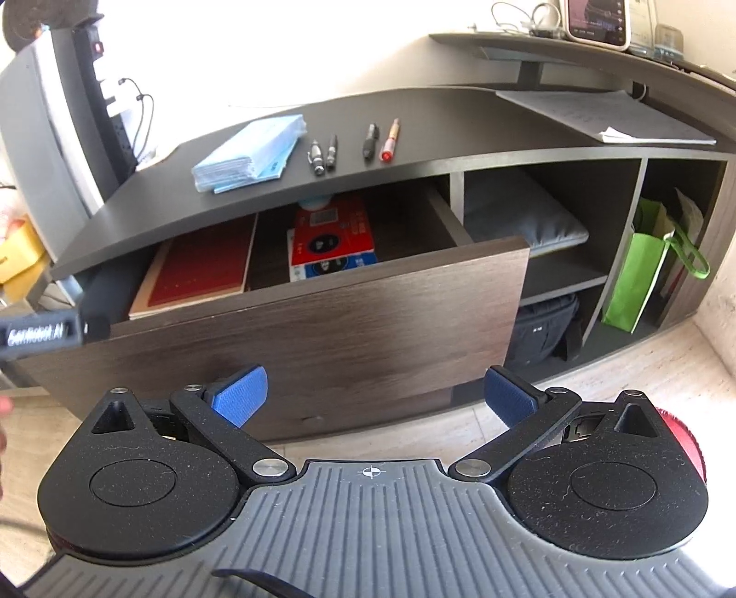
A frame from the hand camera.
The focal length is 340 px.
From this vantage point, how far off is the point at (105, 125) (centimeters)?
about 50.4 centimeters
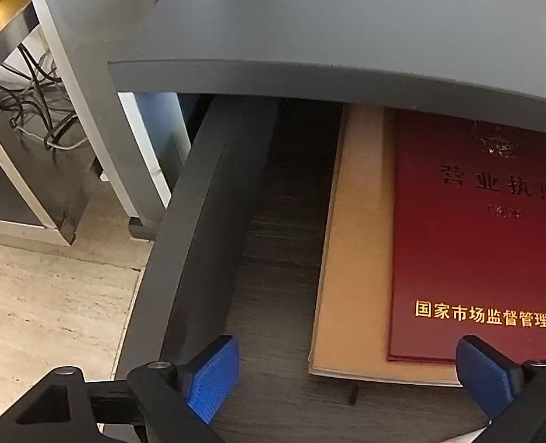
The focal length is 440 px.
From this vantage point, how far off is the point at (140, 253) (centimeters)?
about 84.7 centimeters
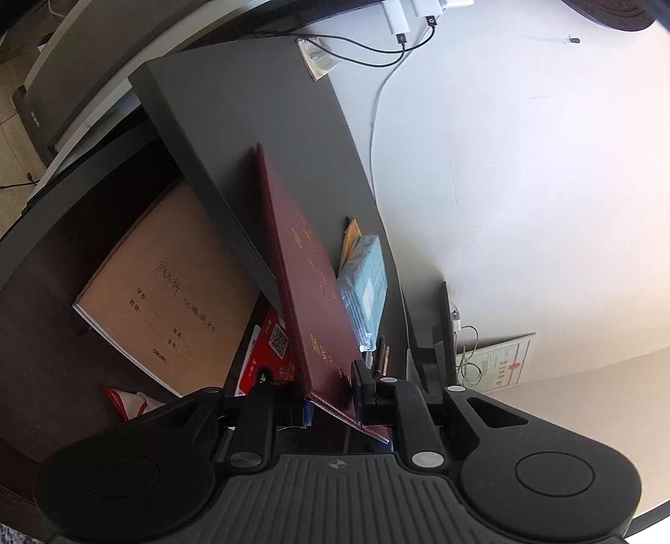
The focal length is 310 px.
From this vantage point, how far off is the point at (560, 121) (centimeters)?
about 47.0 centimeters
